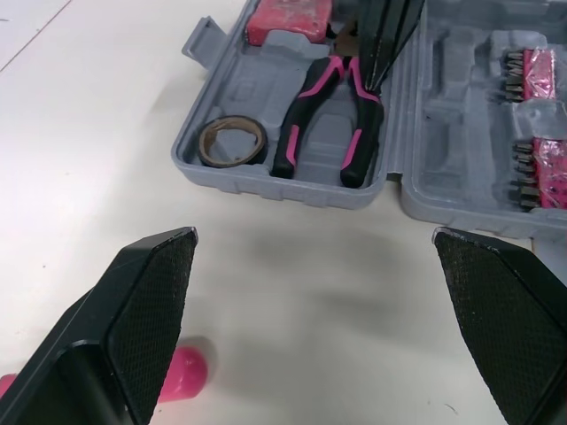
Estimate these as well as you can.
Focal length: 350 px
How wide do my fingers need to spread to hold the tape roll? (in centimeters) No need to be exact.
4 centimeters

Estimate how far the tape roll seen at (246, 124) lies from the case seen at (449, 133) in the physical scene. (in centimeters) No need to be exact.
12 centimeters

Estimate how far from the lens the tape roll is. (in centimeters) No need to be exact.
22 centimeters

